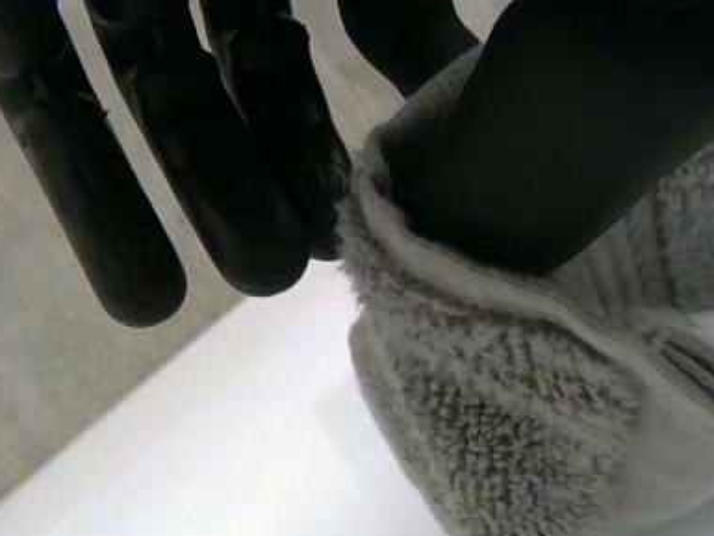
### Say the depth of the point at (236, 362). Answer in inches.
23.7

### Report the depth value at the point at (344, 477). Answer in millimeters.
377

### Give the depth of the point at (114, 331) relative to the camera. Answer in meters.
0.695

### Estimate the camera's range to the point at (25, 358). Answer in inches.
26.3

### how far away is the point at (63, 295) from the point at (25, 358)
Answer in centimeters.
6.9

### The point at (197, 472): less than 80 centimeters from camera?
yes

